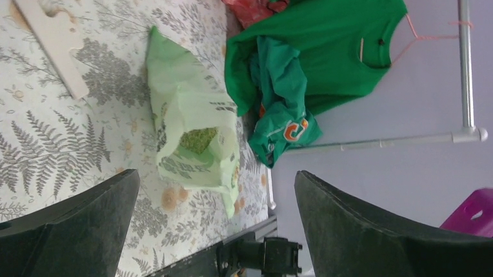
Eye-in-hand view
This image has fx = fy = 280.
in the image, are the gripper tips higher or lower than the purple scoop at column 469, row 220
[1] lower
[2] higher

2

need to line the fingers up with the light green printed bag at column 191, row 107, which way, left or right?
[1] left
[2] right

1

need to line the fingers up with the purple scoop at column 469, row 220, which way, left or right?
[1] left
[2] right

2

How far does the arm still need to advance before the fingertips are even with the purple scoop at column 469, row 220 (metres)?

0.006m

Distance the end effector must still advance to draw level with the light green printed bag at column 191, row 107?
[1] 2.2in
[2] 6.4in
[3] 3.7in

2

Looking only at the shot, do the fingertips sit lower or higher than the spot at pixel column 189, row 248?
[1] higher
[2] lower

1

